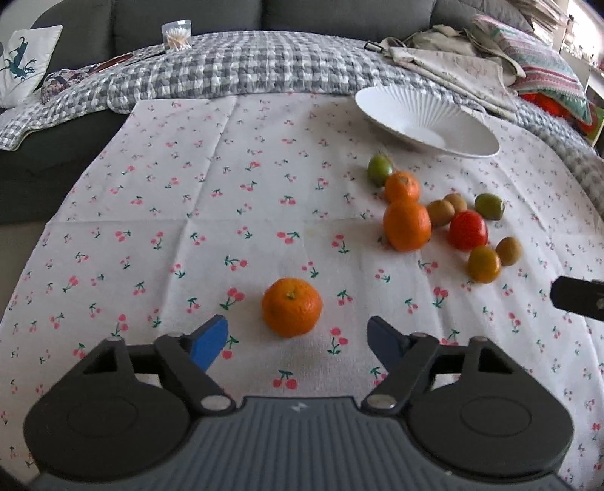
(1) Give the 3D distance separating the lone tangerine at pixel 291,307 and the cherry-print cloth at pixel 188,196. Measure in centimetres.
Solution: approx. 16.1 cm
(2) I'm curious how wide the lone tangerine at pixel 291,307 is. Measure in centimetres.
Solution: approx. 3.6 cm
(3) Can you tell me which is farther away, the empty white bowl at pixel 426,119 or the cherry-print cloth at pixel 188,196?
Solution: the empty white bowl
